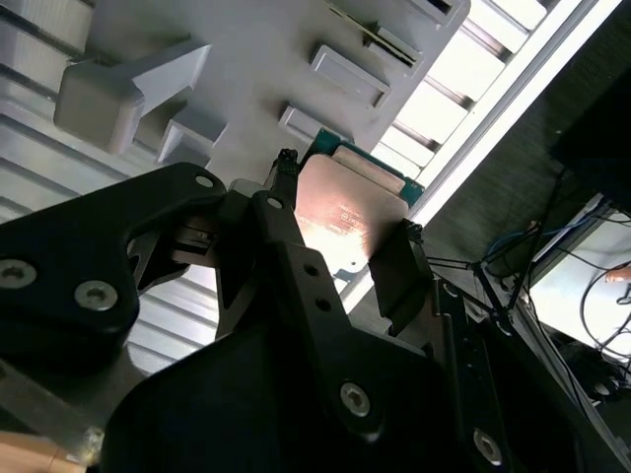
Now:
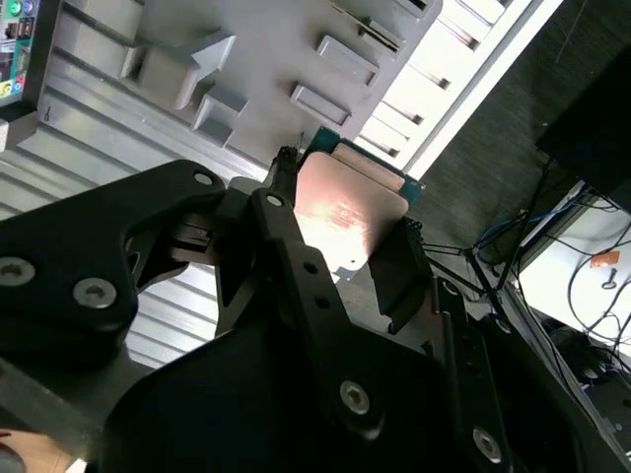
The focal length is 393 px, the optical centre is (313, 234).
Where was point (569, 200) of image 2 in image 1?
[586, 214]
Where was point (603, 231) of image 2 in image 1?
[620, 244]
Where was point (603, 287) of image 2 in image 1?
[618, 302]
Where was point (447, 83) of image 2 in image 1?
[471, 102]
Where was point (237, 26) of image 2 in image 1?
[212, 33]
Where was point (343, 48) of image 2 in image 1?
[344, 62]
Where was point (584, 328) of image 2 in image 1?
[597, 344]
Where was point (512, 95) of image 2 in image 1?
hidden
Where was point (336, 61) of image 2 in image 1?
[336, 78]
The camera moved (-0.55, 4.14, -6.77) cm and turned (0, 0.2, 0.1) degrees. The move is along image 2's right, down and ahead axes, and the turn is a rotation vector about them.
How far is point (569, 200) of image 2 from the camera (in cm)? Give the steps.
In image 1: (586, 214)
Lens distortion: small
Without the rotation = (586, 214) rotated by (0, -0.2, -0.1) degrees = (584, 214)
Shift in x = 584 - 569 = 15 px
Pixels from centre = 584 - 313 = 271 px
Depth = (focal length × move right - pixels from centre × move ahead) / shift = (393 × (-0.55) - 271 × (-6.77)) / 15 = (-216.15 - (-1834.67)) / 15 = 1618.52 / 15 = 107.9 cm
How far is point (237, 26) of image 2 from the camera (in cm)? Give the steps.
In image 1: (212, 33)
Lens distortion: small
Without the rotation = (212, 33) rotated by (0, -0.2, -0.1) degrees = (210, 33)
Shift in x = 210 - 237 = -27 px
Pixels from centre = 210 - 313 = -103 px
Depth = (focal length × move right - pixels from centre × move ahead) / shift = (393 × (-0.55) - (-103) × (-6.77)) / (-27) = (-216.15 - 697.31) / (-27) = -913.46 / (-27) = 33.8 cm
